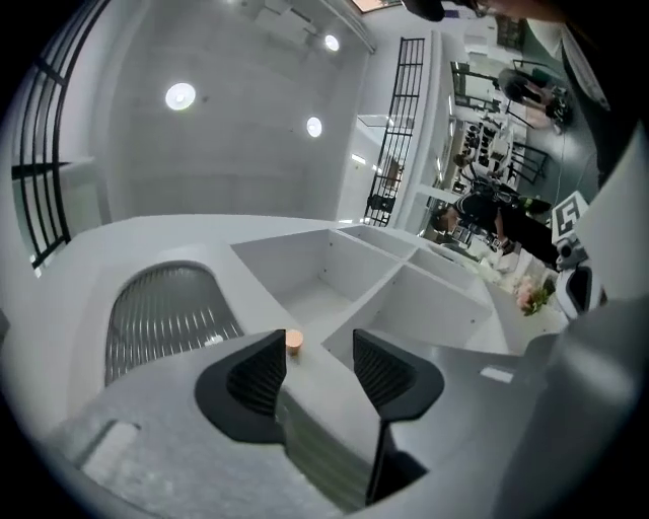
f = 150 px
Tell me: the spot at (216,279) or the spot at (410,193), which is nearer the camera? The spot at (216,279)
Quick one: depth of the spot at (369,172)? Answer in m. About 6.31 m
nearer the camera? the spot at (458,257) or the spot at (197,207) The spot at (458,257)
